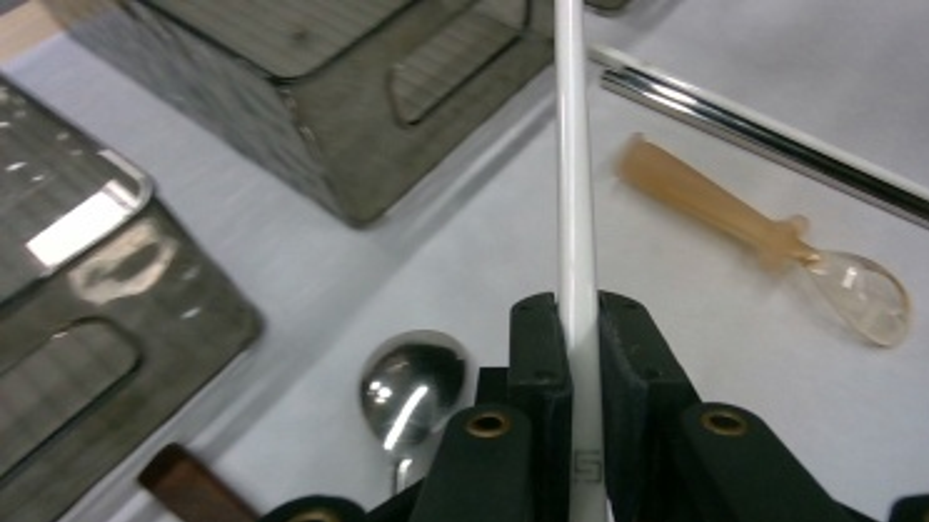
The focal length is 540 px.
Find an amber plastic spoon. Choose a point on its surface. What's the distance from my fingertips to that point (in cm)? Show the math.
Where the fingertips would meet: at (575, 336), depth ≈ 11.4 cm
Amber plastic spoon: at (760, 231), depth ≈ 20.8 cm
Forward = object depth - fingertip depth = 20.8 - 11.4 = 9.4 cm
Right of the fingertips ≈ 7.9 cm
Down from the fingertips ≈ -3.4 cm
Distance = sqrt(forward^2 + right^2 + down^2) = sqrt(9.4^2 + 7.9^2 + (-3.4)^2) = 12.7 cm
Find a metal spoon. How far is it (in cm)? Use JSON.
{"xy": [413, 385], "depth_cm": 18.9}
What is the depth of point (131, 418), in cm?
17.6
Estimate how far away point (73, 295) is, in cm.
14.0
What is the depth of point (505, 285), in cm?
21.5
